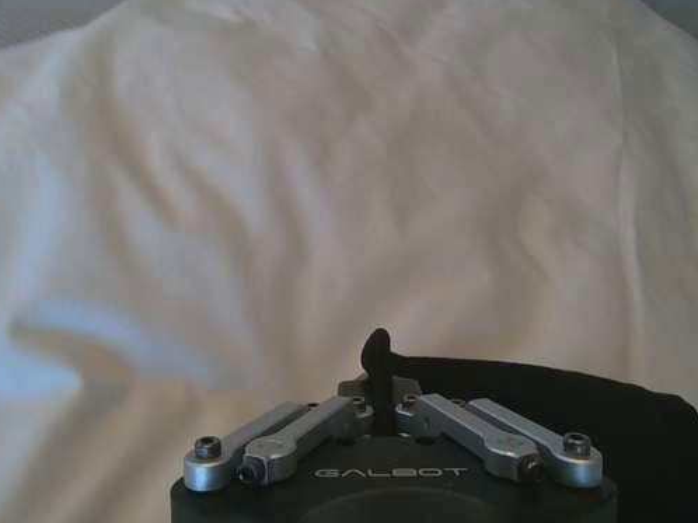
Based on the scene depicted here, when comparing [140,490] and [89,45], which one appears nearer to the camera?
[140,490]

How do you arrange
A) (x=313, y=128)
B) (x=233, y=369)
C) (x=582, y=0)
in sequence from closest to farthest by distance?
(x=233, y=369)
(x=313, y=128)
(x=582, y=0)

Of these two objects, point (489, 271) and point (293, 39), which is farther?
point (293, 39)

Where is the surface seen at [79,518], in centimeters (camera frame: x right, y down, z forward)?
(-8.1, 7.7, 16.5)

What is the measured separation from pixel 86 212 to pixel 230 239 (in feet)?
0.20

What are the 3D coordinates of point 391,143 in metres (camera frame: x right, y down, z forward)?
(0.027, -0.076, 0.355)

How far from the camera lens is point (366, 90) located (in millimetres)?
390

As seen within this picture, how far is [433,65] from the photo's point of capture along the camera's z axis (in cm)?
47.6

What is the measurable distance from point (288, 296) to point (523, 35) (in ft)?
1.64

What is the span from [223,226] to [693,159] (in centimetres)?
54.0

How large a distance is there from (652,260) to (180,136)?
328mm

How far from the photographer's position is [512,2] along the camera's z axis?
0.69 m

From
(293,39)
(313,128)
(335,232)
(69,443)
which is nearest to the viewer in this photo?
(69,443)

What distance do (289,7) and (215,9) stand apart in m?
0.07

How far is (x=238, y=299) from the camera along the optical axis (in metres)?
0.24

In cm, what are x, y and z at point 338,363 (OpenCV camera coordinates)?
(-0.5, 4.5, 24.2)

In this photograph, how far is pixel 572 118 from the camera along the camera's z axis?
1.651 ft

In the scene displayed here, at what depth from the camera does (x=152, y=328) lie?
0.22m

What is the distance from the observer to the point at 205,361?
0.723ft

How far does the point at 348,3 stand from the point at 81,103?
0.30m

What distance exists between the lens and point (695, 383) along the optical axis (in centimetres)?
32.3

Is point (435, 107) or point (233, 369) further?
point (435, 107)

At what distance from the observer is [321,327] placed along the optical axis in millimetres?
251
